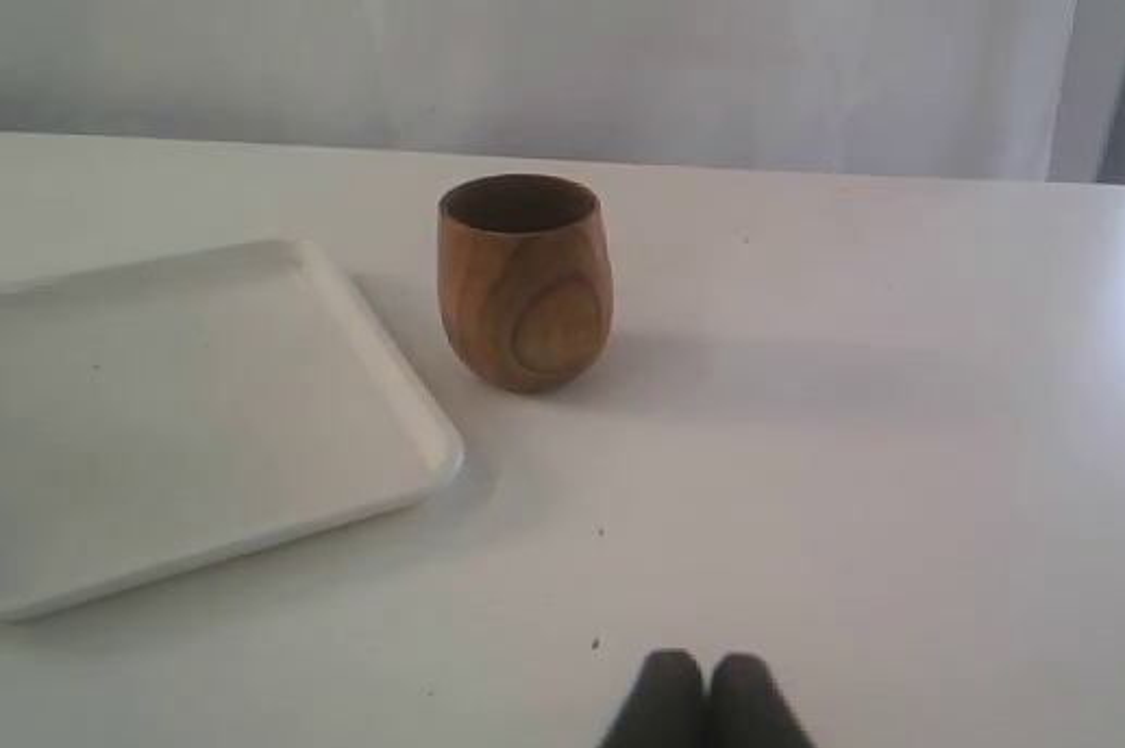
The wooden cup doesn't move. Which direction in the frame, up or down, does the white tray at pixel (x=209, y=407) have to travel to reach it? up
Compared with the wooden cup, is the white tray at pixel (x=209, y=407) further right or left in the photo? left
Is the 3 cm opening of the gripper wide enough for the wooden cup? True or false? false
